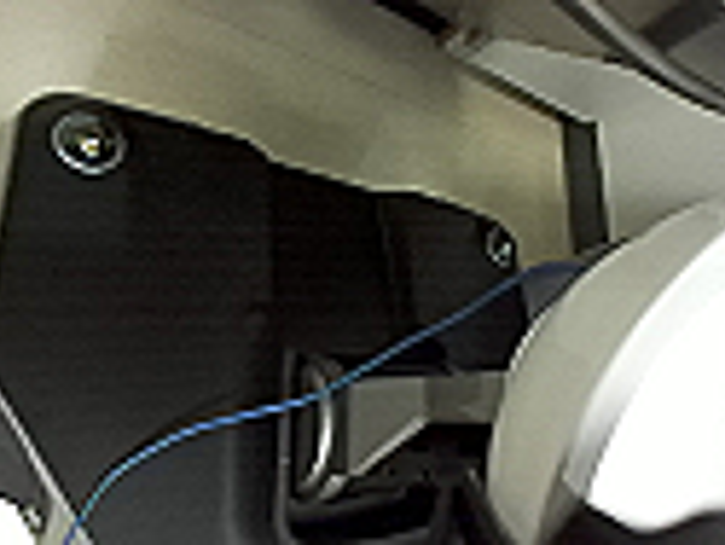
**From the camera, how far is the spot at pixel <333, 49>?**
Around 40.3 in.

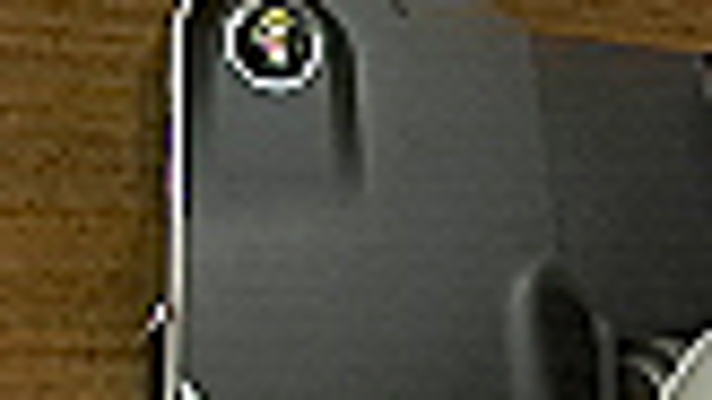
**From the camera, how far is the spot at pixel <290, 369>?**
Around 16.7 in.

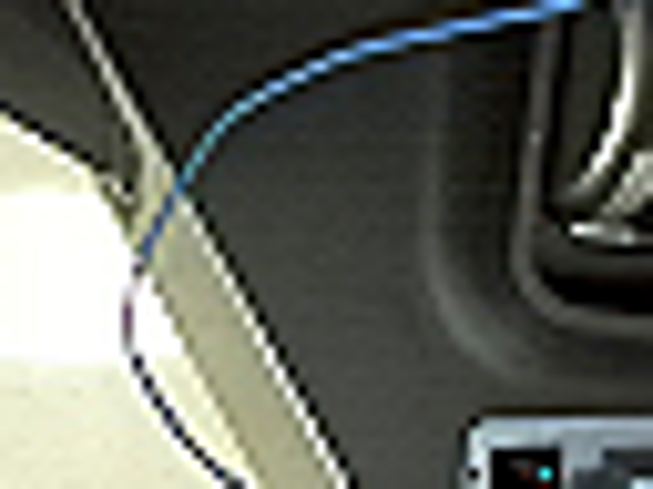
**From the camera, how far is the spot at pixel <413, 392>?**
Around 16.5 in.

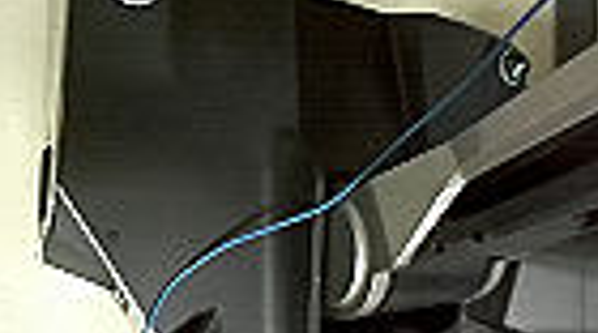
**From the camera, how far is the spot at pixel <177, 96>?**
Around 14.2 in.

